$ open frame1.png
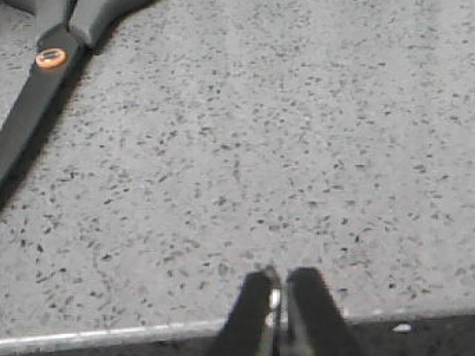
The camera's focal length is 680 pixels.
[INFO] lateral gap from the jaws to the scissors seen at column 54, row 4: left: 3.6 inches
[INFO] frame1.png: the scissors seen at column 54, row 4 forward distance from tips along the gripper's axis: 7.3 inches
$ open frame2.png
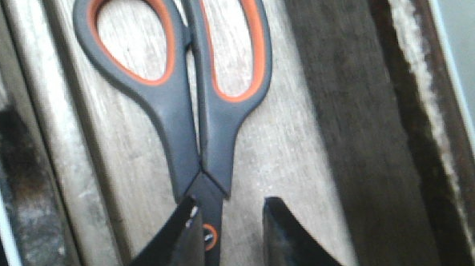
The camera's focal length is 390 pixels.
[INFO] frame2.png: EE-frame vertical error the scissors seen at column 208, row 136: up: 0.4 inches
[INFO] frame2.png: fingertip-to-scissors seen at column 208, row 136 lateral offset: left: 0.4 inches
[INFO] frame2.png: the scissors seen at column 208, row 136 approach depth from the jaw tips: 1.8 inches
